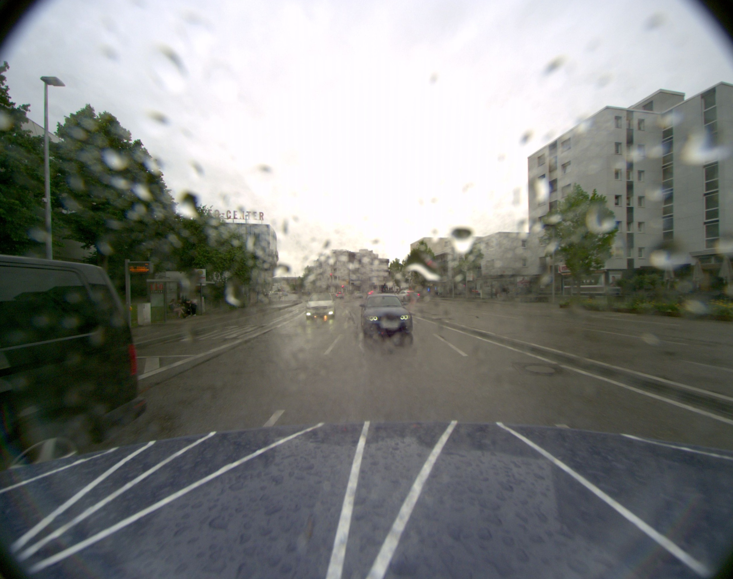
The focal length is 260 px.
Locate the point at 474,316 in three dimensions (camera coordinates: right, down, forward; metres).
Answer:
(5.75, 1.31, 13.91)

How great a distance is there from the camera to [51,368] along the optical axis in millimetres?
1953

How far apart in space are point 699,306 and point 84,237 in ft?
109

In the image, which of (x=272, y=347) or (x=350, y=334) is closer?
(x=272, y=347)

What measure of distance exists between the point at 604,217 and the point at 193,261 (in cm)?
3555

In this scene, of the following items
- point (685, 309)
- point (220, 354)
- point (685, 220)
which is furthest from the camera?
point (685, 220)

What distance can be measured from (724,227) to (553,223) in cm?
1987

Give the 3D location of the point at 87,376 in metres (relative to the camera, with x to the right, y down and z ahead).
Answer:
(-2.38, 0.71, 2.18)

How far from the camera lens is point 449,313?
627 inches

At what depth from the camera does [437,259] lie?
57605 mm

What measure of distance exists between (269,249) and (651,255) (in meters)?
47.0

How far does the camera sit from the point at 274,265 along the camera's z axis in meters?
41.1

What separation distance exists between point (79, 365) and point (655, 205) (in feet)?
143

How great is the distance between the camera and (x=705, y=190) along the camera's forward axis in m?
25.0

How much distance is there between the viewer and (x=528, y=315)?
13.5 meters

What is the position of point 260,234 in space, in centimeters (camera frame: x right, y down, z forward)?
(-1607, -859, 3835)

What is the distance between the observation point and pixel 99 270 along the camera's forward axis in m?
20.5

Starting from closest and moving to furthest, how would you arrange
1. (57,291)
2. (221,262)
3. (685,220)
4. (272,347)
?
1. (57,291)
2. (272,347)
3. (221,262)
4. (685,220)

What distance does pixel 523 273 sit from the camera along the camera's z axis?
3661 cm

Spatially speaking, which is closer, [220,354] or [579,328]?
[220,354]

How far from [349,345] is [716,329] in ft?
38.5

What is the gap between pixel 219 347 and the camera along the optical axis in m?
8.63
